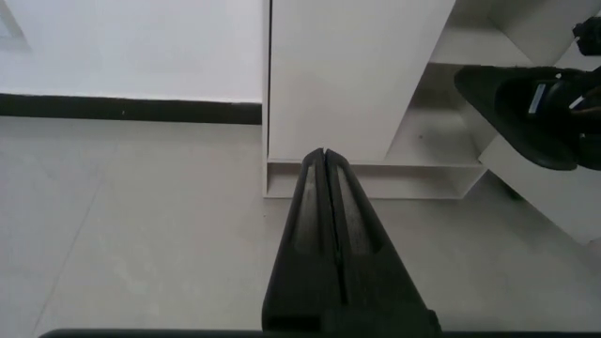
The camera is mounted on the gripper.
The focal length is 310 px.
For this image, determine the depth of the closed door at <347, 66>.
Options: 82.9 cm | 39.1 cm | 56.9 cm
39.1 cm

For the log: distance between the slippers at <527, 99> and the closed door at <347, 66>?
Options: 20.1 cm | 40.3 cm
20.1 cm

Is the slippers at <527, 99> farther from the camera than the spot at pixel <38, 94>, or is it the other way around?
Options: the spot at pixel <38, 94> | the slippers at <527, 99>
the spot at pixel <38, 94>

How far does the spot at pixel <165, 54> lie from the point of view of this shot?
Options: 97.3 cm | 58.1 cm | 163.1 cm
58.1 cm

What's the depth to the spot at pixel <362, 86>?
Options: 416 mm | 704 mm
416 mm

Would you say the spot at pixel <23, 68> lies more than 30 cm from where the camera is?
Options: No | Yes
Yes

